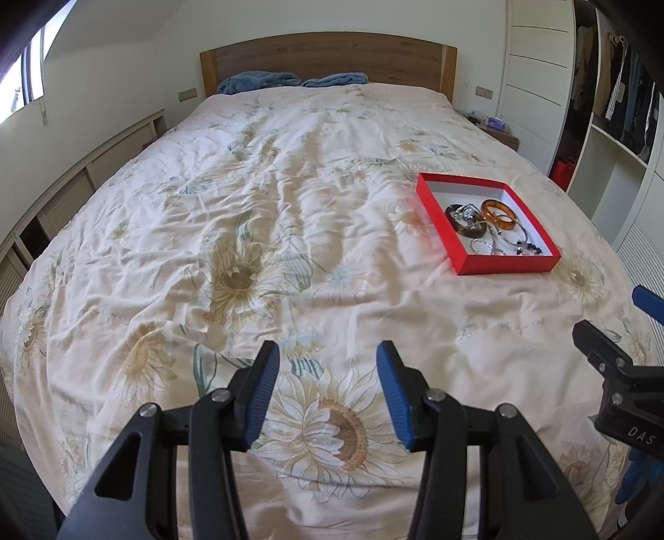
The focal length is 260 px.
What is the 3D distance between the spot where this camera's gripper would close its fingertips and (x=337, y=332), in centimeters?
11.9

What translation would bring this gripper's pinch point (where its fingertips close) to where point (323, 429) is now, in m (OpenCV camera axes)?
(-0.004, 0.081, 0.044)

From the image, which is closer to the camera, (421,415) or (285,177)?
(421,415)

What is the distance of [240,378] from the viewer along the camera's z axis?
85mm

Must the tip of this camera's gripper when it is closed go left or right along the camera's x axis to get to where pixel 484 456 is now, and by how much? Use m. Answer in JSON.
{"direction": "right", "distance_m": 0.050}

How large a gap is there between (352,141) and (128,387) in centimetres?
69.1

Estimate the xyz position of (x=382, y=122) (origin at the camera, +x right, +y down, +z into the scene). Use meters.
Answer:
(0.188, -0.553, 0.762)

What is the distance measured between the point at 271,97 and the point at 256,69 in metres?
0.53

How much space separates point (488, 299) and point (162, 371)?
362mm

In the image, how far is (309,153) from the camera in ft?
1.72

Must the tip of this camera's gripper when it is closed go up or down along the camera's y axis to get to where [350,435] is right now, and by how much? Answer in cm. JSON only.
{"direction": "down", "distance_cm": 8.5}

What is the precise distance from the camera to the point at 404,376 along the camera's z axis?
8.7cm

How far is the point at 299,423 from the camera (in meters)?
0.18

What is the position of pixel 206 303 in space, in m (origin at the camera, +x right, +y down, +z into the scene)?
(-0.138, 0.026, 0.265)

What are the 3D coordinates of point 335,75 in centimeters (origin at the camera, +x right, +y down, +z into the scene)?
(4.2, -122.1, 116.3)

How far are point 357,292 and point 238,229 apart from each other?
0.659 ft

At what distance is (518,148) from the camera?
1.34 meters

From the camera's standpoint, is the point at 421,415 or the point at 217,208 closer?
the point at 421,415

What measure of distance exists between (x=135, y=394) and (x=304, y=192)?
39.2cm

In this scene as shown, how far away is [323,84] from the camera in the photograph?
116.2 cm

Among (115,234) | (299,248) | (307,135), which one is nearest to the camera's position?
(299,248)

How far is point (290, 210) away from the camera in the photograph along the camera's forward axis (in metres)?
0.40

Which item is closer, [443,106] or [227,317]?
[227,317]

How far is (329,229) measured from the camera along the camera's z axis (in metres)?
0.36

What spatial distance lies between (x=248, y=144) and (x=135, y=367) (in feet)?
2.14

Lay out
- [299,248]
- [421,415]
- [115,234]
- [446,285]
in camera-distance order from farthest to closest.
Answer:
[115,234] > [299,248] > [446,285] > [421,415]

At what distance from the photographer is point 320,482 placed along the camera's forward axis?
0.15 m
